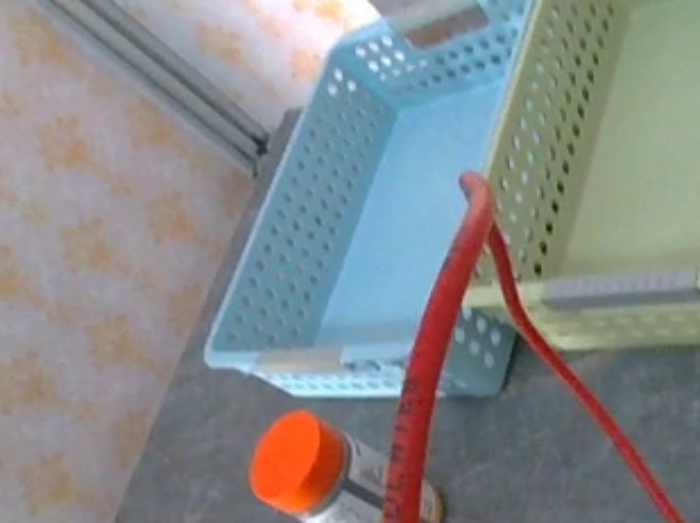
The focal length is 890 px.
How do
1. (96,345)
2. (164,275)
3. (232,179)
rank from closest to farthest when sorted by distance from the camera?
(96,345) → (164,275) → (232,179)

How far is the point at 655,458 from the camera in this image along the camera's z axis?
0.430 meters

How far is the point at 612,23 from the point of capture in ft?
1.993

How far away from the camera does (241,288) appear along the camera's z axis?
2.100ft

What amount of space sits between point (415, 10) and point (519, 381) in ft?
0.982

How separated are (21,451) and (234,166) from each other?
0.369 m

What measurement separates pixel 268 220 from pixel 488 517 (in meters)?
0.285

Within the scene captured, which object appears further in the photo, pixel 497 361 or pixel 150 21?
pixel 150 21

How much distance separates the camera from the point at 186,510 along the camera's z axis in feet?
2.244

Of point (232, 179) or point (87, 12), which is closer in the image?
point (87, 12)

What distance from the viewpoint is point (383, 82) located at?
29.26 inches

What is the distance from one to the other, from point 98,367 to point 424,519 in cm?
45.2

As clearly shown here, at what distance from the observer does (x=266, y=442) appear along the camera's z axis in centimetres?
47.4

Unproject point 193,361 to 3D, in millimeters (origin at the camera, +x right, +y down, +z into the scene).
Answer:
(-138, 90, 793)

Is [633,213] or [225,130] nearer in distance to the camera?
[633,213]

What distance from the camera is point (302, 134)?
2.288ft

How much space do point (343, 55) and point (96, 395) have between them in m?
0.388

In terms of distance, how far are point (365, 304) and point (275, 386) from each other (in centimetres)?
9.0

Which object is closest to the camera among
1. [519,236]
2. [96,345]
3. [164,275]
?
[519,236]

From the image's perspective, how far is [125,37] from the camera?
2.872ft

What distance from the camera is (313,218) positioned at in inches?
27.23

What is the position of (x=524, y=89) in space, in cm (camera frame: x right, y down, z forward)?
(10.6, -10.3, 54.0)

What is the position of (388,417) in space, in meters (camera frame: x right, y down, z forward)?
(0.026, 0.104, 0.582)
